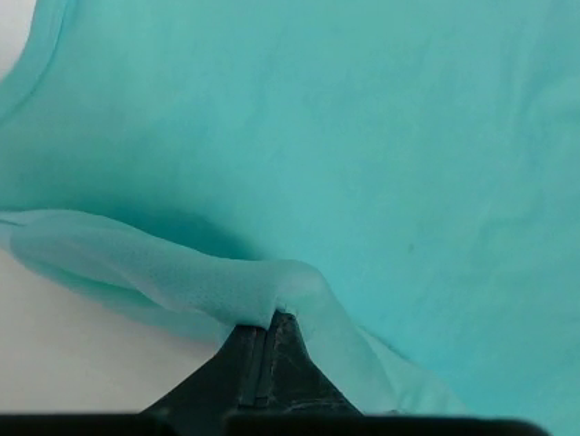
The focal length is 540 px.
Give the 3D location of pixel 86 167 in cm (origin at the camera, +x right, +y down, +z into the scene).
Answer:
(-9.9, -2.4, 26.5)

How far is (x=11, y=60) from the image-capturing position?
250 millimetres

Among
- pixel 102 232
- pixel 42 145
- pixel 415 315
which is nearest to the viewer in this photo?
pixel 102 232

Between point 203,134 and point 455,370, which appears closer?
point 203,134

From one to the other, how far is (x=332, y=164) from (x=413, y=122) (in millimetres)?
48

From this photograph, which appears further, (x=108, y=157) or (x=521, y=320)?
(x=521, y=320)

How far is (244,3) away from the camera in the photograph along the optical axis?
0.26m

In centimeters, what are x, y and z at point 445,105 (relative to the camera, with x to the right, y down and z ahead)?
(8.2, -5.9, 28.9)

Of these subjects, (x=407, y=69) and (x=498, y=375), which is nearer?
(x=407, y=69)

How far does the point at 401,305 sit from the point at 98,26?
0.21 m

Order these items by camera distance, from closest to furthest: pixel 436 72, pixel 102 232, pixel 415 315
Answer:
pixel 102 232 → pixel 436 72 → pixel 415 315

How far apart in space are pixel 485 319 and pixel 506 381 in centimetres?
4.9

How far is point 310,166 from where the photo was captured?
0.931 feet

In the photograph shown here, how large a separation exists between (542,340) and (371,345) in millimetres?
116

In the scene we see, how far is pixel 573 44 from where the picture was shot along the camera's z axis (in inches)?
11.61

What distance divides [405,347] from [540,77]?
0.17 metres

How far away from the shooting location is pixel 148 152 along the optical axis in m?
0.27

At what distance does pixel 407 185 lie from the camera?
295mm

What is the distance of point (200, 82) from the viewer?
266 mm

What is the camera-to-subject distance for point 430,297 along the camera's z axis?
0.31m

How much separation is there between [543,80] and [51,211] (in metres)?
0.26

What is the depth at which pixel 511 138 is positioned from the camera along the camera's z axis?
300mm

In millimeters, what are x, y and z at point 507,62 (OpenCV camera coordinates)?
(114, -81, 291)
